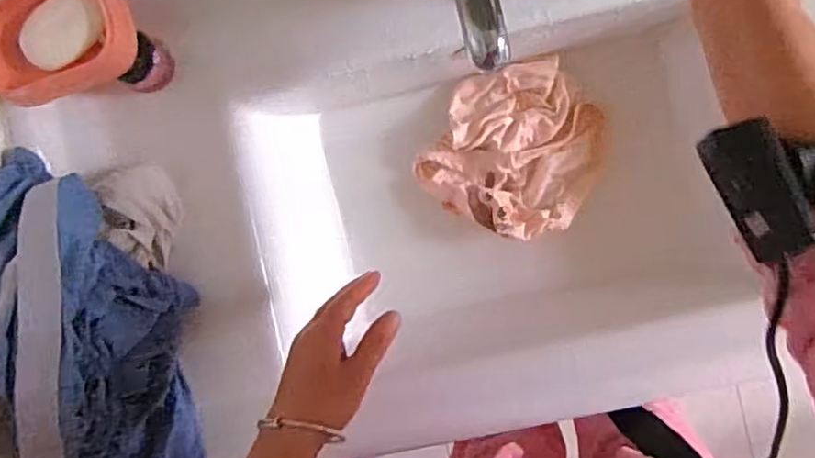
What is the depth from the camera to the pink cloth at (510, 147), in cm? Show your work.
Edge pixels: (558, 56), (471, 219)
Real size across the line of sight ≈ 18.8 cm
Size in the image = sqrt((558 - 471)^2 + (219 - 56)^2) = 185 px
Focal length ≈ 630 px
Distance from the camera = focal length * real size / size in the image = 630 * 18.8 / 185 = 64.0 cm
